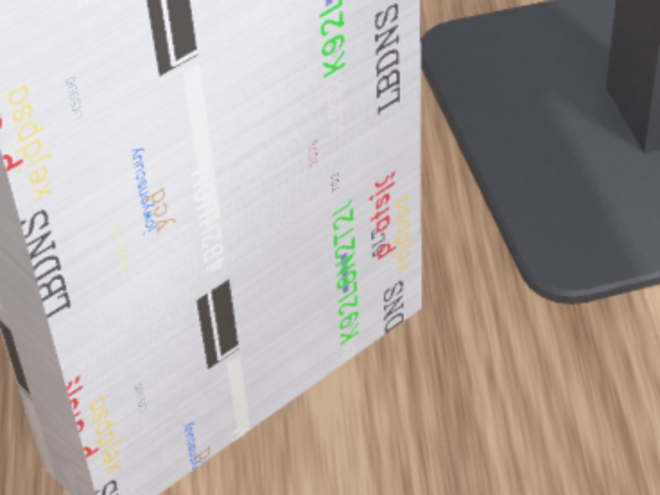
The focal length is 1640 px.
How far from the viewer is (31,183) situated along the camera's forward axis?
1.919ft

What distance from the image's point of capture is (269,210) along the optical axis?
27.07 inches

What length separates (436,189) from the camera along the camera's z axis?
87.6 centimetres

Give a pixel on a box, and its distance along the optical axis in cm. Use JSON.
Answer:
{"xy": [173, 142], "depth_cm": 62.3}

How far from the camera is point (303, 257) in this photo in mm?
724

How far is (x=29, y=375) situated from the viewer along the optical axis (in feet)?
2.286

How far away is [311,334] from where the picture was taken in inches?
30.04

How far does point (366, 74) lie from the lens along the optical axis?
0.680 metres

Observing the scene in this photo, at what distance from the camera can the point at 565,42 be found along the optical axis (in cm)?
93.7
